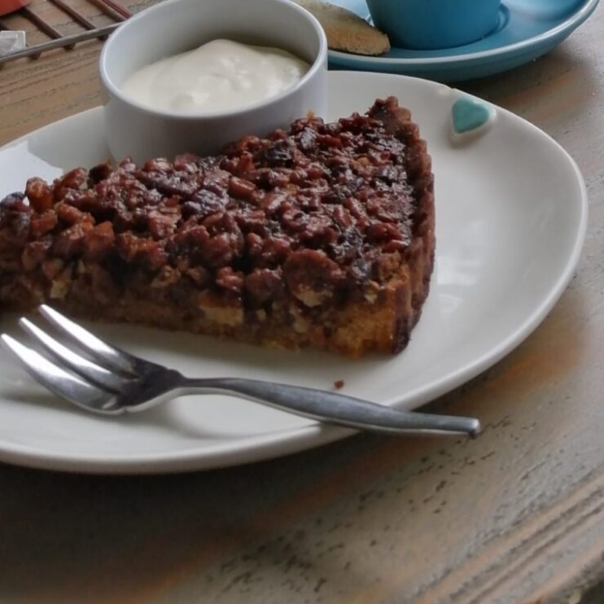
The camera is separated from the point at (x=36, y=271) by 515 millimeters.
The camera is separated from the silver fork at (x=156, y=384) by 473 millimeters.
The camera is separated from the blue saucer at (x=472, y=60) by 620 millimeters.
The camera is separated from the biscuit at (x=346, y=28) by 653 millimeters.
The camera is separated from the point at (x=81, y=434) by 466 millimeters.
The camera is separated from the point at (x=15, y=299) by 519 millimeters.
